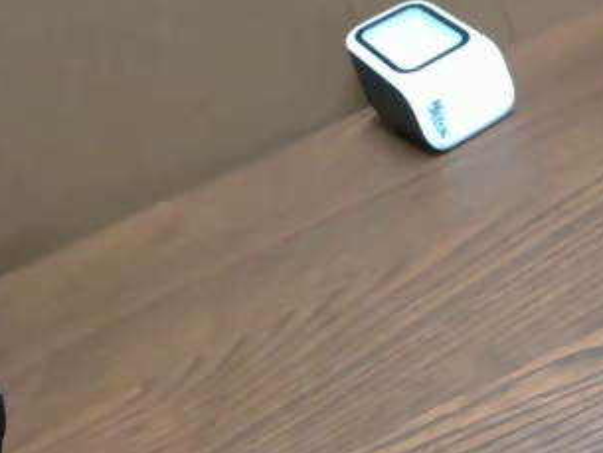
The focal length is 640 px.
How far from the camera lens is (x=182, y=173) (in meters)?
0.644

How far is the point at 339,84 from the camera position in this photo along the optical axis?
62.5 centimetres

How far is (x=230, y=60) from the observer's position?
597 mm

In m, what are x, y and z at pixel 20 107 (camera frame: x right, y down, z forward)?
(-0.253, -0.108, 0.590)

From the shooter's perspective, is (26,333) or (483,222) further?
(26,333)

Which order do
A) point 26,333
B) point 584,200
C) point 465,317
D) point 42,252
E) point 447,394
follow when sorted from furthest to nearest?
point 42,252 → point 26,333 → point 584,200 → point 465,317 → point 447,394

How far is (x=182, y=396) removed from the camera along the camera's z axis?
39.0 cm

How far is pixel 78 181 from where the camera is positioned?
0.632 m

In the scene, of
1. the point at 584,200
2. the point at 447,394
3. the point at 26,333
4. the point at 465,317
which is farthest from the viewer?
the point at 26,333

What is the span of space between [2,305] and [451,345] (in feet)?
1.378

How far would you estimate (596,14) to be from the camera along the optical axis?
1.977ft

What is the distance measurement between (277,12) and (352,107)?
0.396 ft

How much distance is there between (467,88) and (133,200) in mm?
347

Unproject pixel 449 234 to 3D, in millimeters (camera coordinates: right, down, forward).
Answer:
(97, 5, 414)

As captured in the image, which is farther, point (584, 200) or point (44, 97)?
point (44, 97)

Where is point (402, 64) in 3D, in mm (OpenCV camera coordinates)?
(80, -128, 496)

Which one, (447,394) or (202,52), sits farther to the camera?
(202,52)

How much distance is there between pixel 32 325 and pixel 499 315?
0.375 metres

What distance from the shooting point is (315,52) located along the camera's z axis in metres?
0.606

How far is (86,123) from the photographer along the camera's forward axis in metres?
0.606

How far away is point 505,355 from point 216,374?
0.172 metres

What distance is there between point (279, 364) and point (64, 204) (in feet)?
1.167

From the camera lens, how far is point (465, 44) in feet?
1.619
